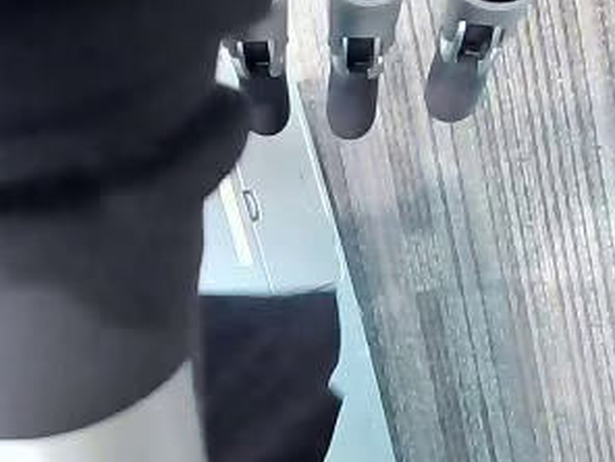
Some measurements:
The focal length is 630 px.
Input: Checking: how far is pixel <557, 15> from my camera right now in mm?
Output: It's 396 millimeters away.
Input: Checking: how far is pixel <283, 221> from my camera right now in mm?
Output: It's 462 millimeters away.
Input: Checking: how far is pixel <192, 244> from my camera right now in mm?
Output: It's 68 millimeters away.
Input: Checking: how far is pixel <420, 236> from my camera right now in mm?
Output: It's 489 millimeters away.
